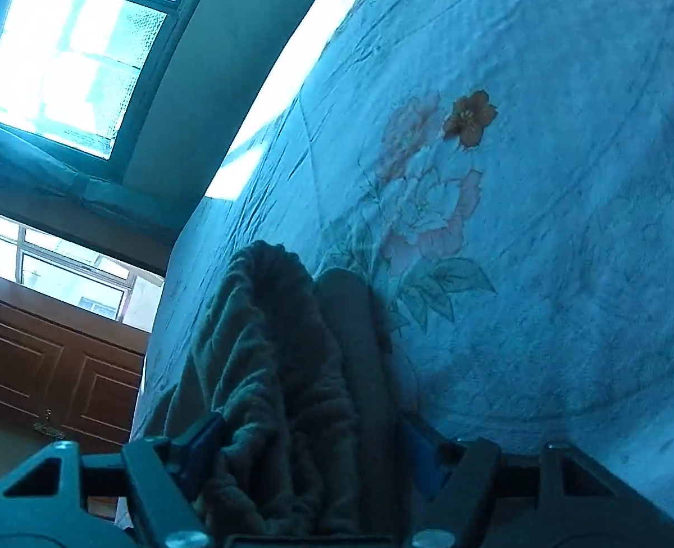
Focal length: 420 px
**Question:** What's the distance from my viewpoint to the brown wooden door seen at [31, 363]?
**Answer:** 199.2 cm

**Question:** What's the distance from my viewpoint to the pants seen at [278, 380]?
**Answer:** 13.7 cm

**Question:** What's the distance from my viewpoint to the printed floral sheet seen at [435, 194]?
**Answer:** 17.4 cm

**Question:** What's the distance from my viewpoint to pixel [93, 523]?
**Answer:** 5.0 cm

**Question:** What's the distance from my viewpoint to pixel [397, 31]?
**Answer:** 30.4 cm

